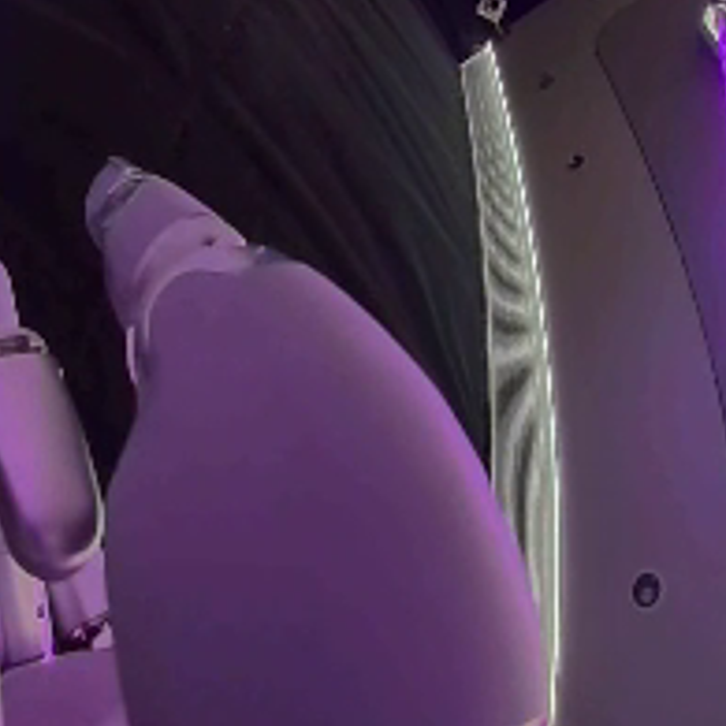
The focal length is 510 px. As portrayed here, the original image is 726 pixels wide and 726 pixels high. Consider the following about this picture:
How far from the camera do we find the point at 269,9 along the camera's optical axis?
1.27 metres

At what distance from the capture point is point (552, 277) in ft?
6.69

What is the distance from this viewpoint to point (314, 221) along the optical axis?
117.2 centimetres

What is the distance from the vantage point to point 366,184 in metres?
1.47

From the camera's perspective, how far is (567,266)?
2016 mm

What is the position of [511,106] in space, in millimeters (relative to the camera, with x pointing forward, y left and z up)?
(2743, -889, 1087)

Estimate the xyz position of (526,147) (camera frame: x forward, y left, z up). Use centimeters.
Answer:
(250.3, -86.3, 82.2)

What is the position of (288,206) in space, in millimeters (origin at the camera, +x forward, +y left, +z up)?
(1095, 154, 275)

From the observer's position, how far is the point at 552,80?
2.58 m

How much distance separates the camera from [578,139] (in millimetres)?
2271

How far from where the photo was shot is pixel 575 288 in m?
1.95

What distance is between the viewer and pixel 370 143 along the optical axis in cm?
157.2
